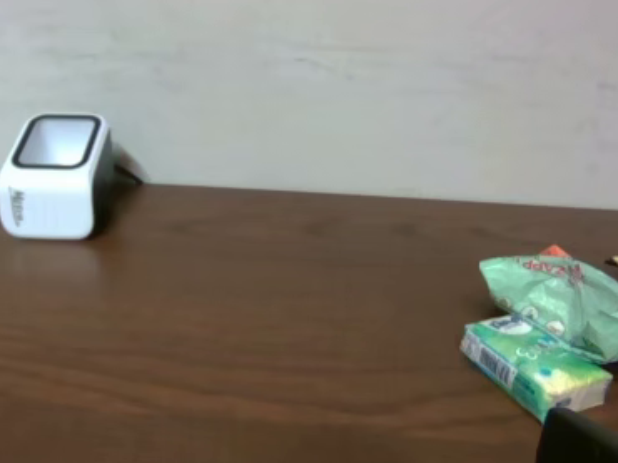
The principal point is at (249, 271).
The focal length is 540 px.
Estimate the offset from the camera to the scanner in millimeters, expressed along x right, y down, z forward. (-172, -83, 482)
